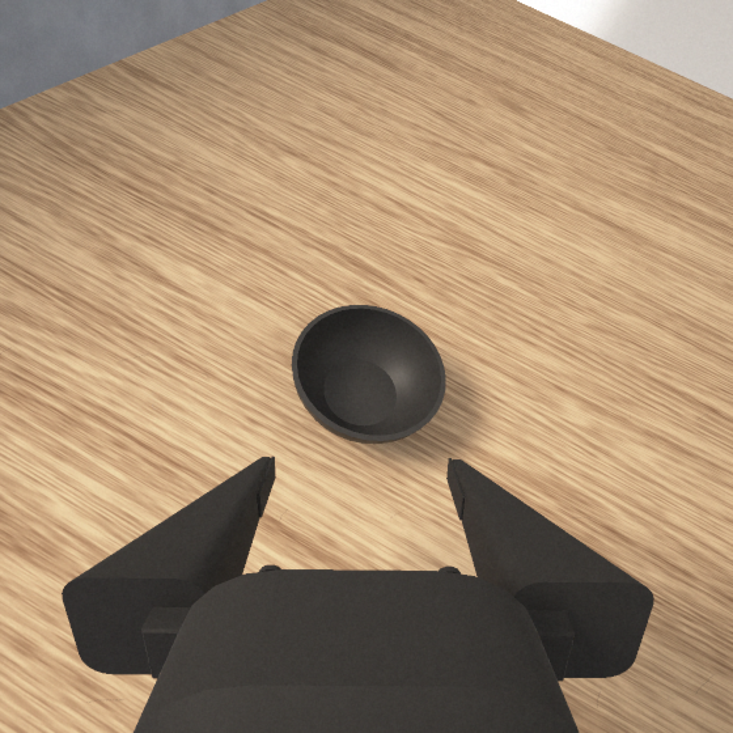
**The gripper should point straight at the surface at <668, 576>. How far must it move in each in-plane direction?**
right by 181 mm; down by 115 mm

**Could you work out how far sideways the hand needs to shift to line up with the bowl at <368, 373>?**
right by 4 mm

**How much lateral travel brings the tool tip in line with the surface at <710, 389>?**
right by 280 mm

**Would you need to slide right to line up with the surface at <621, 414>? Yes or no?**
yes

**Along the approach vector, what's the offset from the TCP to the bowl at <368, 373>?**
around 123 mm

